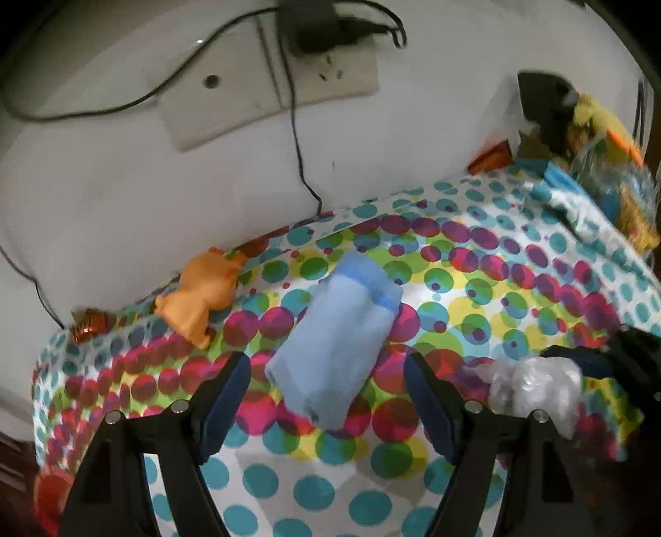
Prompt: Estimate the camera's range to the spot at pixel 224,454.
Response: 132mm

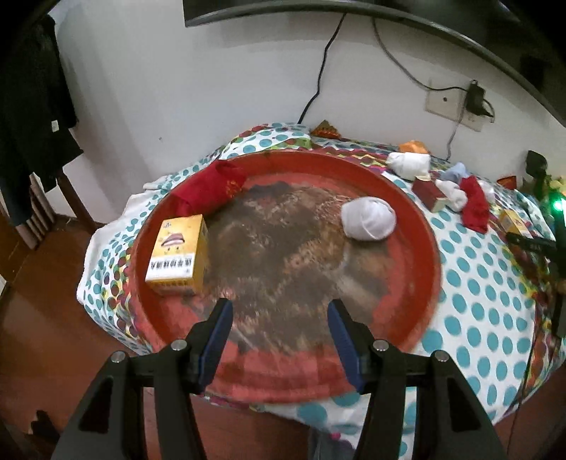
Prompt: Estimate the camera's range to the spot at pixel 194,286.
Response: 186mm

